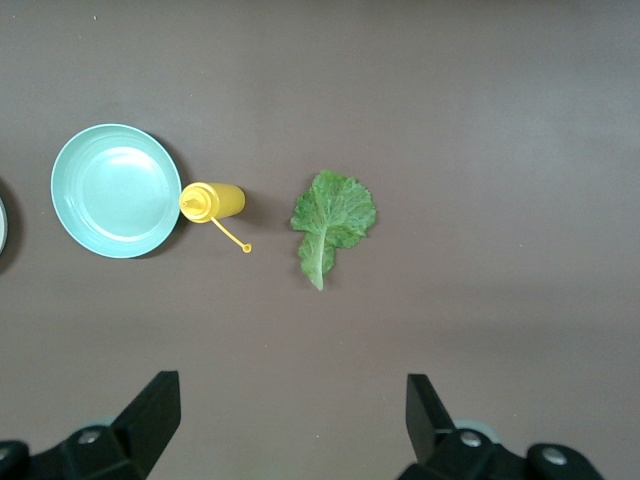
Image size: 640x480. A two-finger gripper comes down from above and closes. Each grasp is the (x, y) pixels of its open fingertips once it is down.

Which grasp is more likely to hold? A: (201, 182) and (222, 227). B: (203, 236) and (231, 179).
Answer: B

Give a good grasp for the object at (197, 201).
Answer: [[192, 225], [223, 179]]

